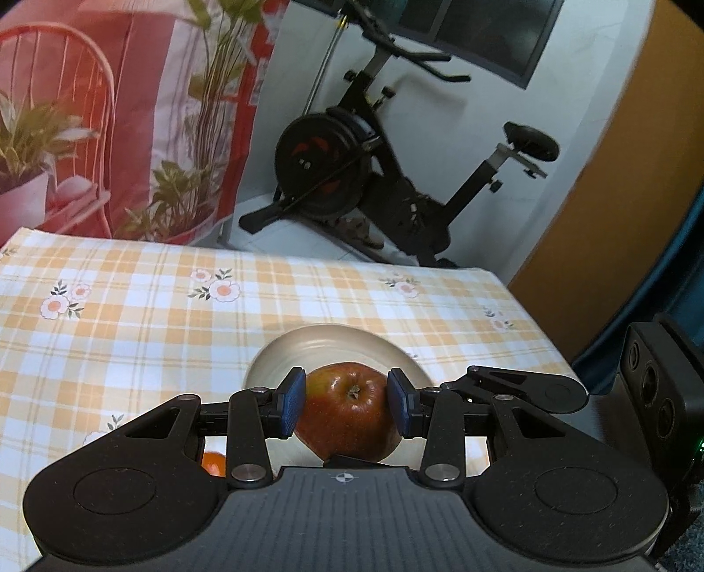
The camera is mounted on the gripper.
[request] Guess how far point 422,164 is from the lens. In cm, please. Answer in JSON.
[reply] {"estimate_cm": 137.1}
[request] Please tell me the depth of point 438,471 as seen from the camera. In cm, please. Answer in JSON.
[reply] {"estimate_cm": 6.1}
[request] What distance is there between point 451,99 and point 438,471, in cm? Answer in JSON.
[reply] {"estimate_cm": 149.2}
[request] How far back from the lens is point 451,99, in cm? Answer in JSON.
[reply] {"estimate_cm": 117.4}
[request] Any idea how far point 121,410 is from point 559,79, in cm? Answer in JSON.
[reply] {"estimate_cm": 161.8}
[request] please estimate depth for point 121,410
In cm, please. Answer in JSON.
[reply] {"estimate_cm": 22.4}
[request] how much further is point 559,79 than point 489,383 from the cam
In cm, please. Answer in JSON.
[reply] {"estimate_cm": 71.6}
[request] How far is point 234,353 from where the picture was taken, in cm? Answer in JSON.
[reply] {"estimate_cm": 31.5}
